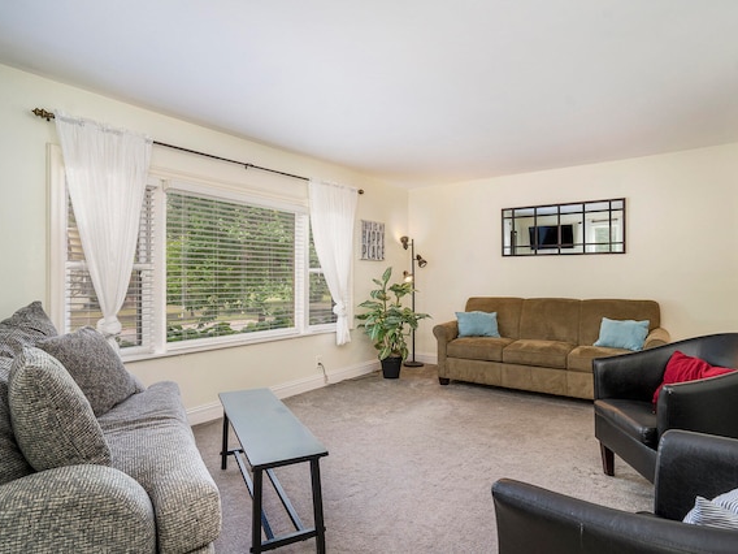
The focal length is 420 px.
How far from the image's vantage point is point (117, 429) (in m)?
1.85

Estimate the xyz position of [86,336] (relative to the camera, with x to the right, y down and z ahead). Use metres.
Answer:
(-1.52, 0.32, 2.24)

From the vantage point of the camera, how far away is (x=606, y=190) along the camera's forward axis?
4686mm

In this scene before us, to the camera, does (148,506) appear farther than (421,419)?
No

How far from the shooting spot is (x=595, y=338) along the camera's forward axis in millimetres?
4394

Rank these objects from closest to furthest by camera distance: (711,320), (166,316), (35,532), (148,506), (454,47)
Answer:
(35,532), (148,506), (454,47), (166,316), (711,320)

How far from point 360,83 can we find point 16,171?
2225mm

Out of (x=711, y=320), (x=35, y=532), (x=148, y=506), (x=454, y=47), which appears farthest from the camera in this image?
(x=711, y=320)

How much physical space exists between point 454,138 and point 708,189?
263 cm

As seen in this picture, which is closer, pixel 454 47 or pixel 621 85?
pixel 454 47

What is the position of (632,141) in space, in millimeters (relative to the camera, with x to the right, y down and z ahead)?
(2459, -1270, 3944)

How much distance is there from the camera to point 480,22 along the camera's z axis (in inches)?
82.9

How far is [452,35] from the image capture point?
222 cm

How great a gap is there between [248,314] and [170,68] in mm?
2154

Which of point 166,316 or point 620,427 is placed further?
point 166,316

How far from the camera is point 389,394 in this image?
4334 millimetres

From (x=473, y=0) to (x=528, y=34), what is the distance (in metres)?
0.45

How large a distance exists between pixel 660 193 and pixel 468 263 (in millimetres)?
2220

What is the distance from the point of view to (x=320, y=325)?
4698 millimetres

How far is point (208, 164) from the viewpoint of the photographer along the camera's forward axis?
3596 millimetres

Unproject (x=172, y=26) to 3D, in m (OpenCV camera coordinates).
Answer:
(-1.00, -1.28, 2.13)

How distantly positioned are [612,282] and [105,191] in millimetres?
4917

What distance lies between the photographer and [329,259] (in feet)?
15.2
